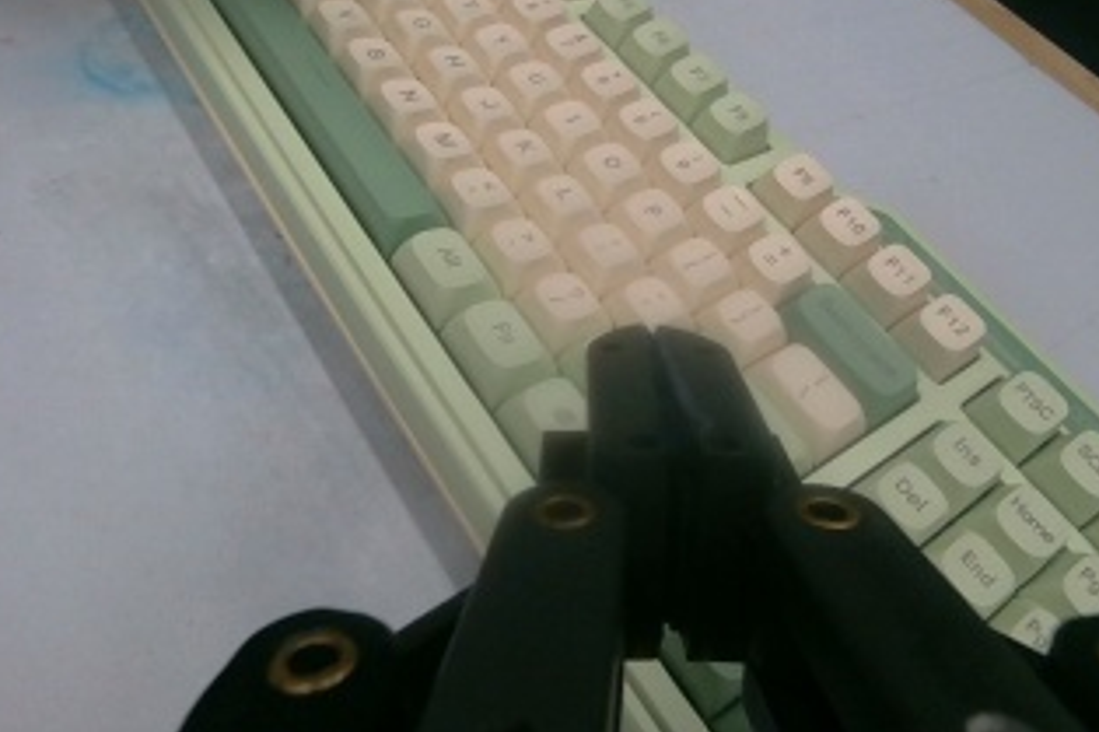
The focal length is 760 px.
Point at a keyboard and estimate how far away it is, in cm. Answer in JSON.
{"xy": [537, 187], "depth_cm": 19.3}
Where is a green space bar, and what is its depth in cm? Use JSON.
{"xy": [372, 173], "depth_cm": 18.4}
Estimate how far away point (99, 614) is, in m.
0.14
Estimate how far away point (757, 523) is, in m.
0.08
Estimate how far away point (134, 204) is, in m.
0.19
